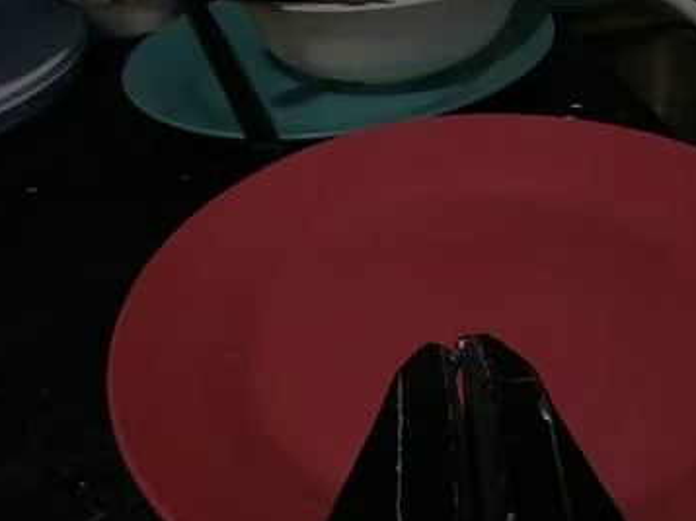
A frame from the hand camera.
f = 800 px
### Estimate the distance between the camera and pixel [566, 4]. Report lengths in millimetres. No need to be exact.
447

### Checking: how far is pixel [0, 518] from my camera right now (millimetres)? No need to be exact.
210

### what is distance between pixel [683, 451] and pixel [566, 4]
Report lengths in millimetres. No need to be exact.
326

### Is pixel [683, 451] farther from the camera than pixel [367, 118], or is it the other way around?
pixel [367, 118]

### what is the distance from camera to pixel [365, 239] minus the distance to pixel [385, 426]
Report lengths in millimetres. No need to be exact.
198

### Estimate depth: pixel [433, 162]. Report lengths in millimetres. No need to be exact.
301

